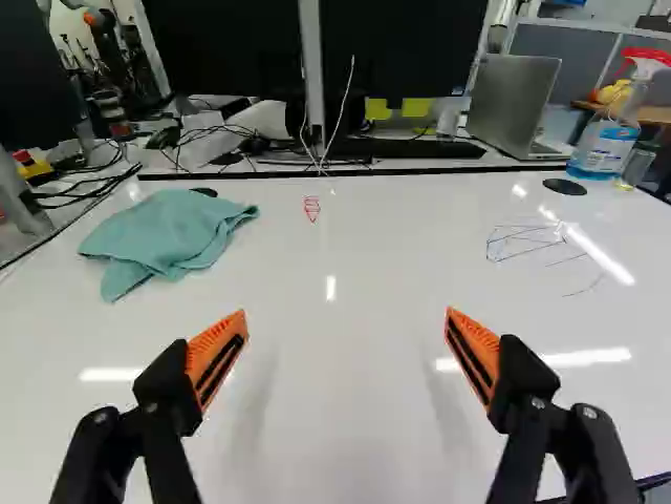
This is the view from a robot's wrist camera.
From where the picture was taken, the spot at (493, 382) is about 12.1 cm away.
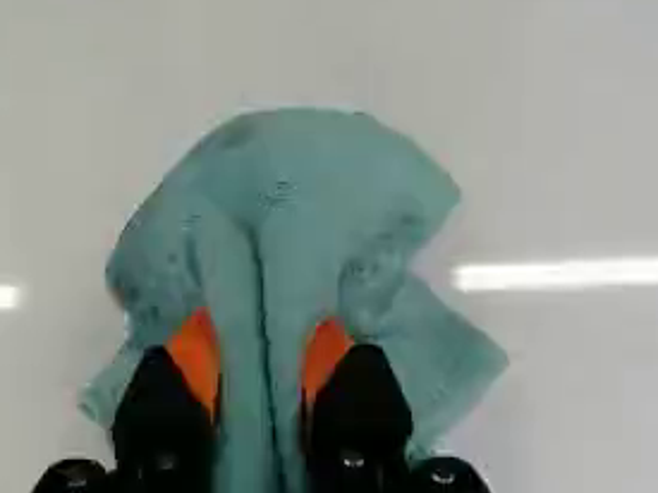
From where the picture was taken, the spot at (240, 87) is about 32.9 cm away.
